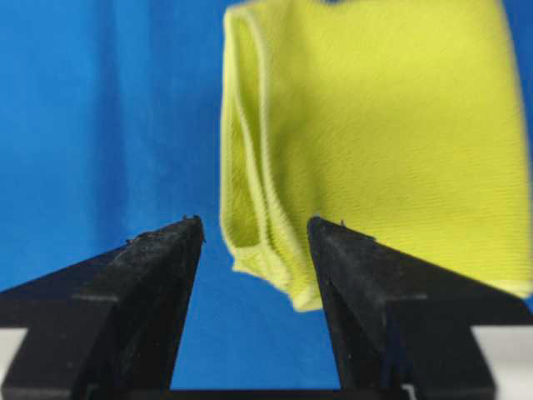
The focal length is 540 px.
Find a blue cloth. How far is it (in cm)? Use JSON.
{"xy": [112, 83], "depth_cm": 29.0}
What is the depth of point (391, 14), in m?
0.280
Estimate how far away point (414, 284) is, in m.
0.096
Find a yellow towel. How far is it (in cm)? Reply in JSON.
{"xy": [372, 116], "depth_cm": 27.0}
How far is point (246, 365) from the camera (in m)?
0.269
